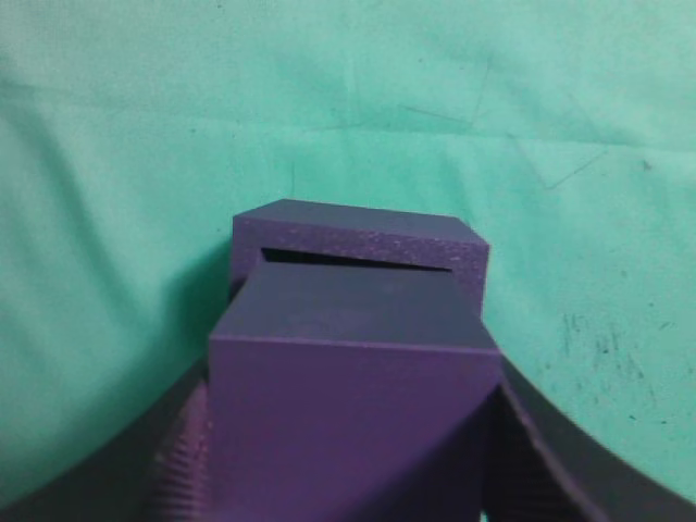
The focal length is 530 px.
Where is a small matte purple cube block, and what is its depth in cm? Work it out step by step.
Pixel: (356, 374)
Edges: (210, 392), (492, 392)
Apparent size = 492 - 210 = 282 px
Real size ≈ 5.1 cm
Depth = focal length * real size / apparent size = 530 * 5.1 / 282 = 9.6 cm
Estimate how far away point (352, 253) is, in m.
0.168
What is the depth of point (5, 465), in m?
0.280
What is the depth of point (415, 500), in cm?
9.9
